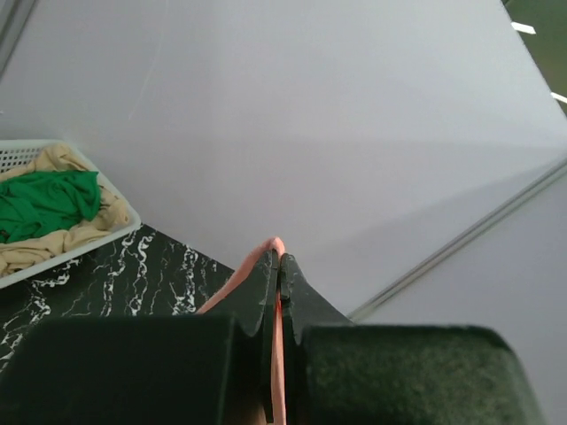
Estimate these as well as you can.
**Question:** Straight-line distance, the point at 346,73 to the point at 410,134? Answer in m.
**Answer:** 0.227 metres

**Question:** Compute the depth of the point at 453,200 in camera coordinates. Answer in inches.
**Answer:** 38.6 inches

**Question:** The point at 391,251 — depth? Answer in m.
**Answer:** 1.092 metres

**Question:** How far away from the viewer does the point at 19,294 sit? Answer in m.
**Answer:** 0.581 metres

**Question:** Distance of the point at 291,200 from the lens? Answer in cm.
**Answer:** 92.4 centimetres

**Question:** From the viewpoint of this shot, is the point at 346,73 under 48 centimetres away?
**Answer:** No

